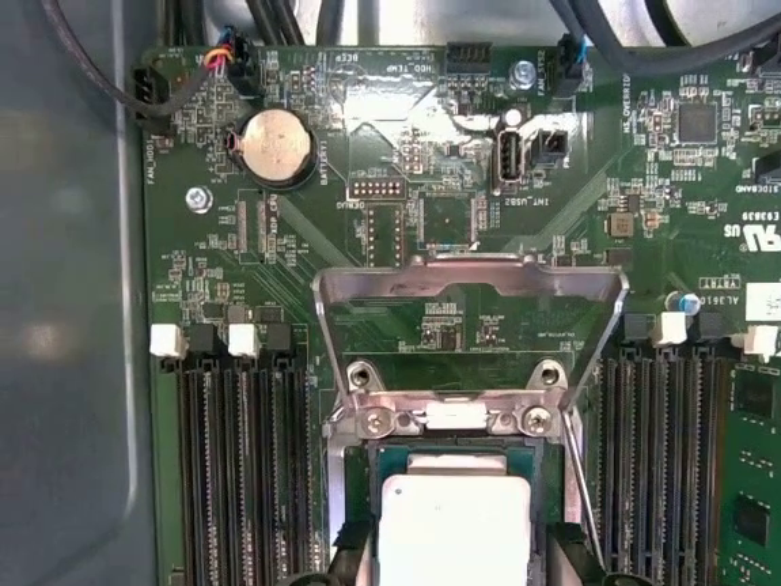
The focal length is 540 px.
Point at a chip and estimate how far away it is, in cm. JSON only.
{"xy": [698, 121], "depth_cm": 15.7}
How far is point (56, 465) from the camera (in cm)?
12.2
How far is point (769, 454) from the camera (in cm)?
13.9
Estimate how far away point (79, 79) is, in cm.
13.1
